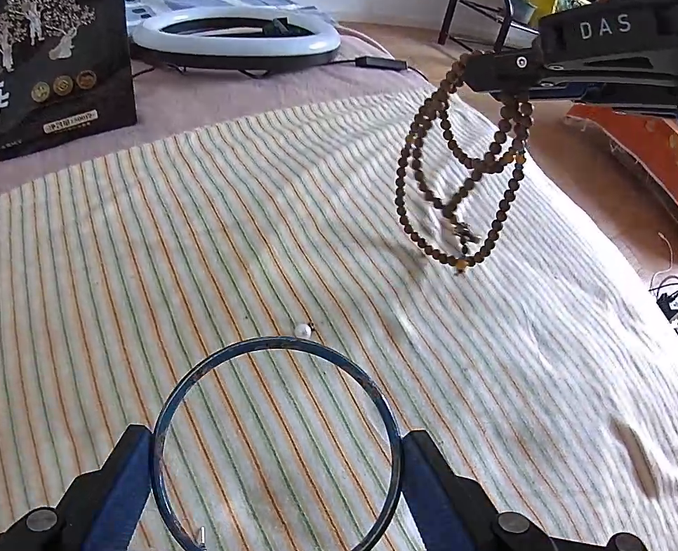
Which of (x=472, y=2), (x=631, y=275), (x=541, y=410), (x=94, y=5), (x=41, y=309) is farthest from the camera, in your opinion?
(x=472, y=2)

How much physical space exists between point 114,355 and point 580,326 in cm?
29.8

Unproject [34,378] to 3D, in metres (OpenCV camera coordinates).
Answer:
(-0.146, 0.047, 0.167)

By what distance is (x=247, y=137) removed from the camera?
328mm

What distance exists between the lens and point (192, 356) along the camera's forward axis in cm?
19.7

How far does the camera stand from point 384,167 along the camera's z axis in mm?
334

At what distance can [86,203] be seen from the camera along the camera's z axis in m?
0.25

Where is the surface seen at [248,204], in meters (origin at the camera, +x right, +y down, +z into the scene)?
(-0.057, -0.046, 0.271)

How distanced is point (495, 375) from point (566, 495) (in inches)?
3.21

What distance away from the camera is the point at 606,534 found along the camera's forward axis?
0.18m

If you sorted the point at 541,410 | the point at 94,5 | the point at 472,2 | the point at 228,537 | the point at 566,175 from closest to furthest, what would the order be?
the point at 228,537, the point at 541,410, the point at 94,5, the point at 566,175, the point at 472,2

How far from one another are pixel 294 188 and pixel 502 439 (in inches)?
7.98

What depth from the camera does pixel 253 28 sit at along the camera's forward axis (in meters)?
0.52

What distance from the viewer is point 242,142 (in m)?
0.32

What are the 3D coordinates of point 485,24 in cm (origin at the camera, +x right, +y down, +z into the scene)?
(83.1, -136.0, 196.3)

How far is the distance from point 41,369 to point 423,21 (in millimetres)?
2267

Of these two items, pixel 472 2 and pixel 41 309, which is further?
pixel 472 2

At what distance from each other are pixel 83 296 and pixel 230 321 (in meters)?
0.08

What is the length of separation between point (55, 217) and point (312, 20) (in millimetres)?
450

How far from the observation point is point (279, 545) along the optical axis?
0.496ft

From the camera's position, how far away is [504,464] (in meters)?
0.20

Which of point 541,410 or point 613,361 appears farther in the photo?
point 613,361
